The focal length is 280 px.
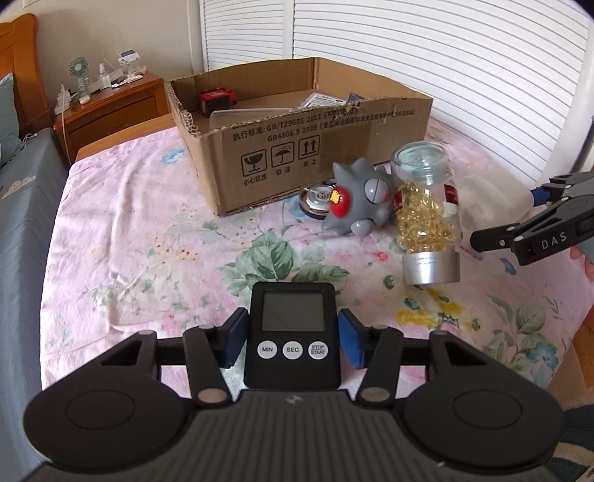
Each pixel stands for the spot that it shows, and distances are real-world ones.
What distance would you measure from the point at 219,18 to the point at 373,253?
130.7 cm

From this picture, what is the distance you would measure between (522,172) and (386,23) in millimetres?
428

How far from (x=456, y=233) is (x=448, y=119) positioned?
1.530 feet

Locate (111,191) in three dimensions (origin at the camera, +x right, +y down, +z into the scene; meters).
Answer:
(-0.200, -0.064, 0.251)

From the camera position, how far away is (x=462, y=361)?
76 millimetres

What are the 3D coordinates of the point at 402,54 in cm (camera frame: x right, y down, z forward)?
(23.6, -42.5, 45.9)

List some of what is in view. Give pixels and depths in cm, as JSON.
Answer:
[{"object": "pink floral sheet", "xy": [149, 237], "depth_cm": 20.7}, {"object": "black digital timer", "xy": [292, 336], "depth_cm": 13.0}, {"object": "round metal tin", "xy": [316, 200], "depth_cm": 22.2}, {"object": "open cardboard box", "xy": [297, 148], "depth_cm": 20.8}, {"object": "grey spiky toy", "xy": [362, 200], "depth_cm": 17.7}, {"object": "upside-down capsule bottle", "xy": [427, 211], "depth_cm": 15.8}]

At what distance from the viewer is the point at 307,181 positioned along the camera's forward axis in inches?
9.39

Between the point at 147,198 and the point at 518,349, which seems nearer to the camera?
the point at 518,349

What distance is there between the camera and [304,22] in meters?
0.588

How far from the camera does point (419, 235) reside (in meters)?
0.162

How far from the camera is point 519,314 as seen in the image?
0.526 ft

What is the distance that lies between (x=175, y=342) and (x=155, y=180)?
0.223 metres

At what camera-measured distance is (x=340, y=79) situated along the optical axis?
36.1 cm

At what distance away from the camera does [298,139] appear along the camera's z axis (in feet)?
0.662

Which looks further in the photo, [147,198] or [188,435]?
[147,198]

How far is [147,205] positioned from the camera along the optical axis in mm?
234
